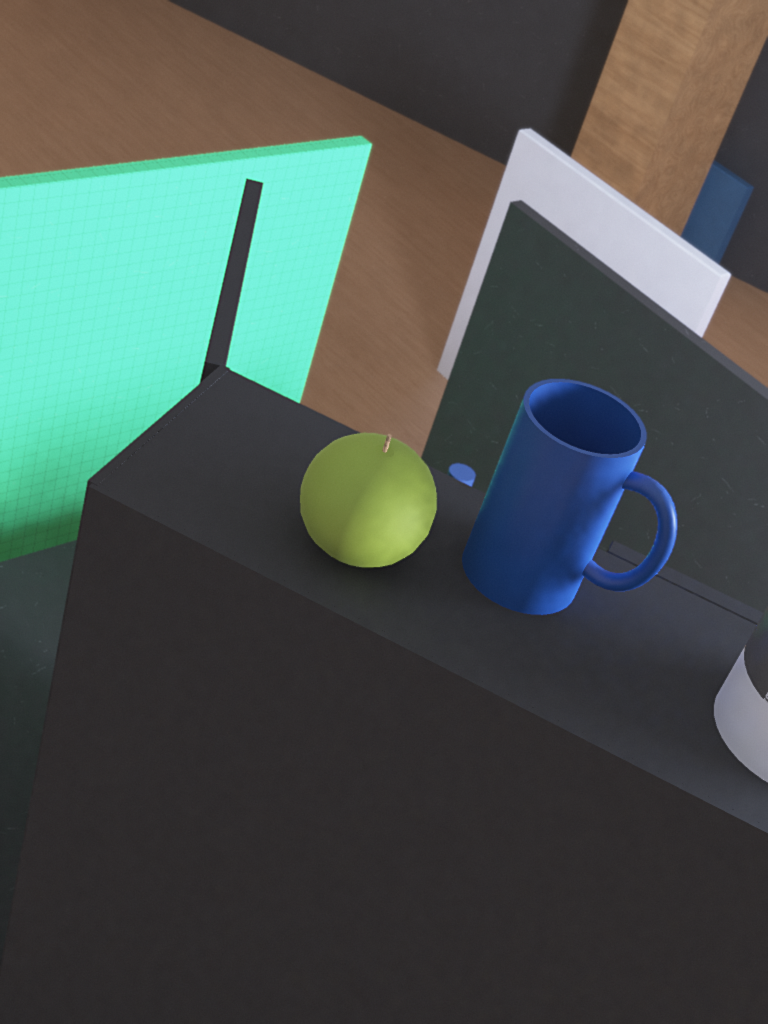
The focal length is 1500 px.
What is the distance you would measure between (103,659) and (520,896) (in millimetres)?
272

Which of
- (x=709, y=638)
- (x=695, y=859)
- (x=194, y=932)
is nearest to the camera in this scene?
(x=695, y=859)

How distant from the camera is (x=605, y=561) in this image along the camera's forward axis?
87.4cm

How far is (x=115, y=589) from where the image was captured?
0.84 metres

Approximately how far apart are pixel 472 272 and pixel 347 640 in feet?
9.86

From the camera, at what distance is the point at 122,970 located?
3.338 ft

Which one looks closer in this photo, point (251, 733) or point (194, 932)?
point (251, 733)

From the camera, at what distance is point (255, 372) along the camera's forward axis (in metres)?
1.93

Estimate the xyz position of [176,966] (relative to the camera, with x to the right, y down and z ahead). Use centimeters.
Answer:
(-13.7, 29.9, 99.0)

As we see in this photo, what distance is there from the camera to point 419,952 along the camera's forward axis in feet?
2.91

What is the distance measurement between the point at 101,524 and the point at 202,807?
0.639ft

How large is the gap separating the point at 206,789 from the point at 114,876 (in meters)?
0.13

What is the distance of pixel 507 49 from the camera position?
15.767 feet

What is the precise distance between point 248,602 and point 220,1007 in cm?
34.1

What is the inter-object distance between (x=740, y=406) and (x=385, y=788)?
3.119 ft

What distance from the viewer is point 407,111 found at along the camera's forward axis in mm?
5074

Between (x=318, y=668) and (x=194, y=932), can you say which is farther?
(x=194, y=932)

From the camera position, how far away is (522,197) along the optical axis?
3.52 metres

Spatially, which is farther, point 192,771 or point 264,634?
point 192,771

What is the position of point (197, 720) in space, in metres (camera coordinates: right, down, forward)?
(-0.107, 0.120, 0.863)

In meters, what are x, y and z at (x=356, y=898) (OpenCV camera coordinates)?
(-0.016, 0.227, 0.885)

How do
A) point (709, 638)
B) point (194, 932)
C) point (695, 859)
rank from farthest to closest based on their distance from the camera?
point (194, 932), point (709, 638), point (695, 859)

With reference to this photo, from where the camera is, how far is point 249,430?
0.88 meters
